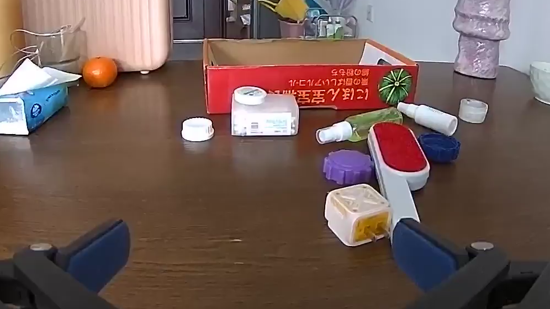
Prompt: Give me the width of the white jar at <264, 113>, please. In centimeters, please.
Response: Probably around 5.4 centimeters.

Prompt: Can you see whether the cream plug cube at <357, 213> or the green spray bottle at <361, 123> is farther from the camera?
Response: Looks like the green spray bottle.

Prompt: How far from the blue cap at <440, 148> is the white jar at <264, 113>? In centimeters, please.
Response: It's about 22.1 centimeters.

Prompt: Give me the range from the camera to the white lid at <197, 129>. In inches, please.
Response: I'd estimate 20.0 inches.

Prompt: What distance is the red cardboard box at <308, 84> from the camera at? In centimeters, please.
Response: About 59.4 centimeters.

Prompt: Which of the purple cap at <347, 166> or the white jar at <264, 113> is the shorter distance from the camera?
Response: That's the purple cap.

